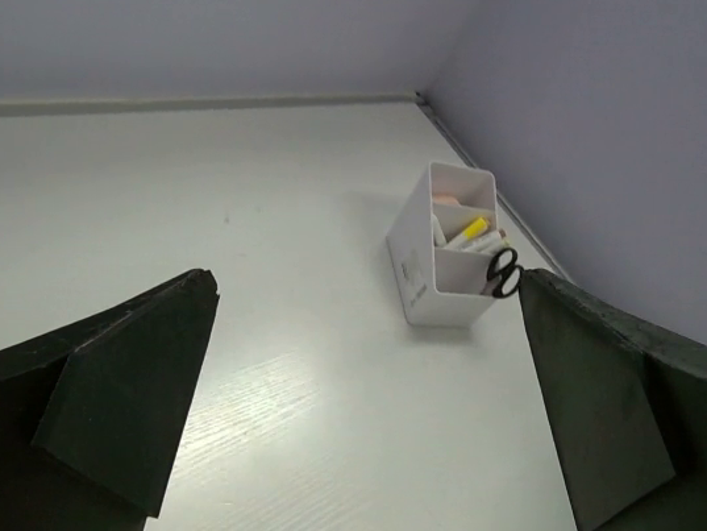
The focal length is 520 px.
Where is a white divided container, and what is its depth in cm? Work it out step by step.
Pixel: (449, 297)
Edges: (437, 324), (445, 165)
Apparent span = √((445 − 437)² + (324 − 165)²) = 159 px
True span ≈ 19.3 cm
Distance from the camera = focal length × true span / apparent span = 520 × 19.3 / 159 = 63.1 cm
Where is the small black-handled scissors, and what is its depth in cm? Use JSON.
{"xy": [502, 273], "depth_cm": 60.8}
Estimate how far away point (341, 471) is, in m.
0.466
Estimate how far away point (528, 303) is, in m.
0.146
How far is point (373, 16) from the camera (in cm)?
82.6
